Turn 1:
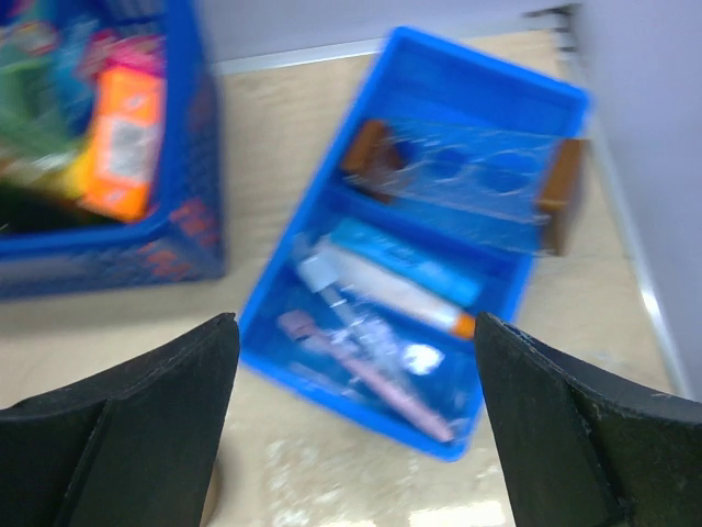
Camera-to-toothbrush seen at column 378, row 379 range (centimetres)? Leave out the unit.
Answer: 35.5
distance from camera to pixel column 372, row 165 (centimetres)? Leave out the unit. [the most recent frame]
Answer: 38.4
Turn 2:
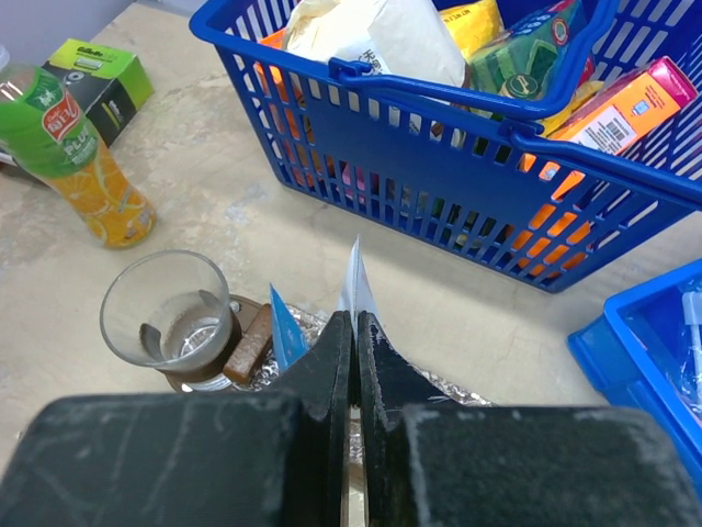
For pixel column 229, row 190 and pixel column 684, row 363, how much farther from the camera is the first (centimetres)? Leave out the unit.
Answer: 13.2
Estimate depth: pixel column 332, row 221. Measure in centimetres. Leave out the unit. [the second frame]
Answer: 47.1
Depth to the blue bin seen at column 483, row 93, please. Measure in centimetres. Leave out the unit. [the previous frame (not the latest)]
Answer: 43.7
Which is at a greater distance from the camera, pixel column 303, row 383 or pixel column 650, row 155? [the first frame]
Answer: pixel column 650, row 155
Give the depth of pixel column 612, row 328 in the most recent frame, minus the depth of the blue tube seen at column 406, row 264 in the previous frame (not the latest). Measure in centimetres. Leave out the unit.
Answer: -7.5
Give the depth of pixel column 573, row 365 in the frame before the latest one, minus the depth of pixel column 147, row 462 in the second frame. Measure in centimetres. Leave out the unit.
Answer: 6.5
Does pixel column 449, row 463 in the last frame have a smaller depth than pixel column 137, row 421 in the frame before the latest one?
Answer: Yep
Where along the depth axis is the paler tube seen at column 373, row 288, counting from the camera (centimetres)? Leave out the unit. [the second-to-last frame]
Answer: 38.8
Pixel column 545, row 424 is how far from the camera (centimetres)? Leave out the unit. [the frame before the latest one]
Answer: 9.2
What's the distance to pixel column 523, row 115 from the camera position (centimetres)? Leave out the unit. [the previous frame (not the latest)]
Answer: 44.0
